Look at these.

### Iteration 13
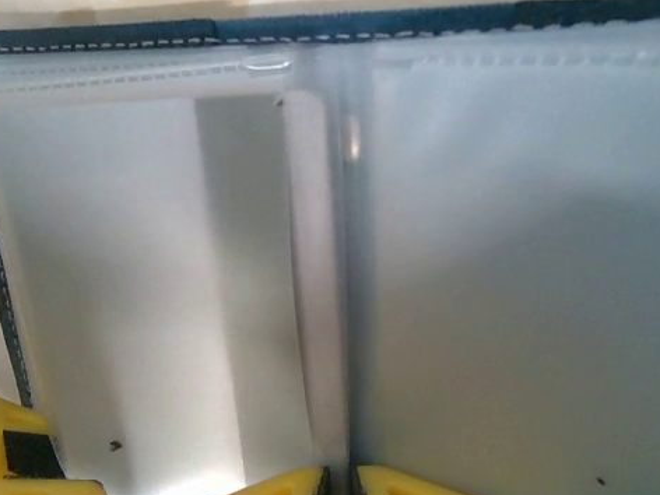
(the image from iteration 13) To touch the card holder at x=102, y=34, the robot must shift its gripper 3.8 cm left, 7.0 cm up and 2.7 cm forward.

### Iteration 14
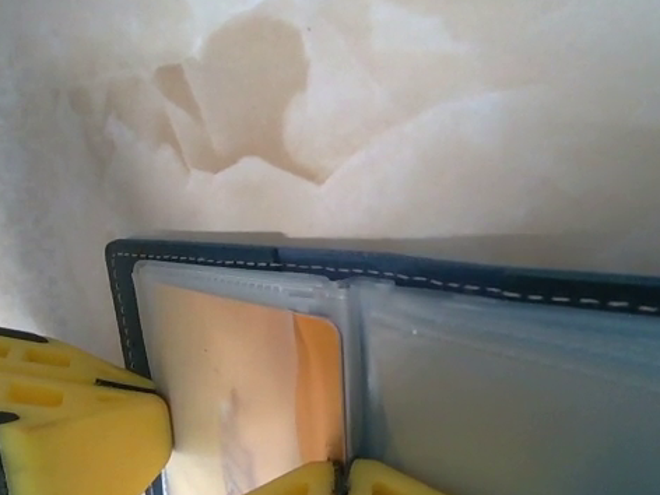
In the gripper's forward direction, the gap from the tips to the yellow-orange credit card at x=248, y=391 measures 1.7 cm.
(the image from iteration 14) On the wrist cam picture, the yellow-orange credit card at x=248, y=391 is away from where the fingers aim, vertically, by 0.8 cm up.
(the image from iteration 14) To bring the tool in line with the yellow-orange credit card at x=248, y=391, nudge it left.
